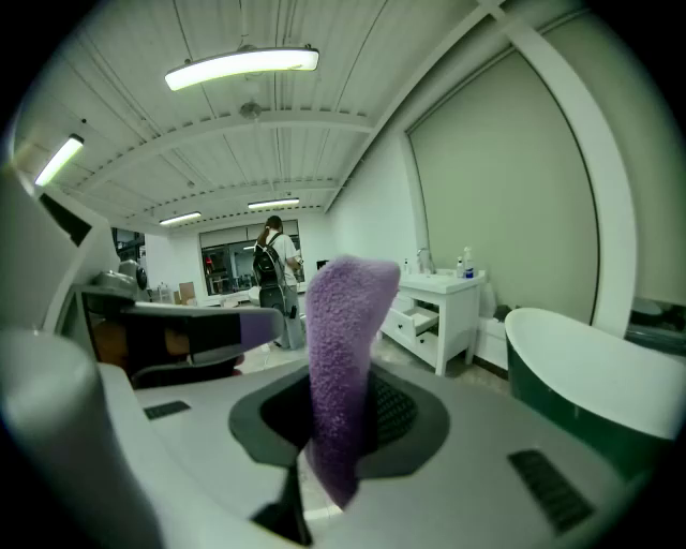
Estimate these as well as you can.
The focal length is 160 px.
Operator: Range to the spot at pixel (373, 205)? (in feet)
Robot: 8.1
Operator: Would you say the spot at pixel (372, 203) is behind the spot at pixel (276, 184), depth-wise, from the camera's view? Write 1 for yes and 0 for no.
Robot: 0
Operator: does the spot at pixel (236, 237) exceed 8 ft in distance from the camera
Write 1 for yes and 0 for no.
Robot: 1
Operator: Range to the spot at pixel (458, 347)? (in feet)
Robot: 3.4
Operator: Tell me: the spot at pixel (387, 329) or the spot at pixel (257, 201), which is nearer the camera?
Robot: spot at pixel (387, 329)
Operator: Calculate the distance from the spot at pixel (257, 201) to the spot at pixel (236, 237). (in feet)
Robot: 5.3
Operator: Please give distance of the spot at pixel (276, 184) from the spot at pixel (373, 205). (in feet)
Robot: 7.3
Operator: Tell me how far it is between the spot at pixel (387, 329) and the spot at pixel (372, 203). (in feet)
Robot: 6.4
